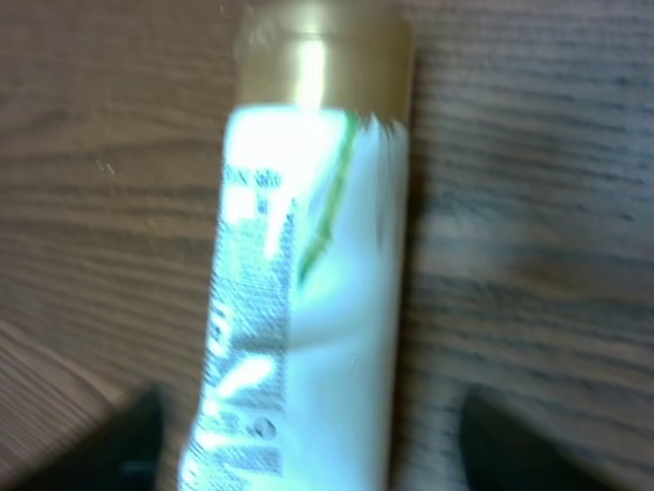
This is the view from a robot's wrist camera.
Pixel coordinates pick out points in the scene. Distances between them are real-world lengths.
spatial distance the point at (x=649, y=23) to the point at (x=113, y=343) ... 8.7 inches
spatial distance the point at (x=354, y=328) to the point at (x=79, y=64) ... 7.0 inches
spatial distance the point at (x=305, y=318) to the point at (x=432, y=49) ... 3.5 inches
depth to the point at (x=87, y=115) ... 7.6 inches
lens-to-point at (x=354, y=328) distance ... 4.1 inches
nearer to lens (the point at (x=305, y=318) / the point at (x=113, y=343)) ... The point at (x=305, y=318)
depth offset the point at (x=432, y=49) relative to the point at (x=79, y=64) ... -2.3 inches
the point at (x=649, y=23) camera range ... 4.5 inches
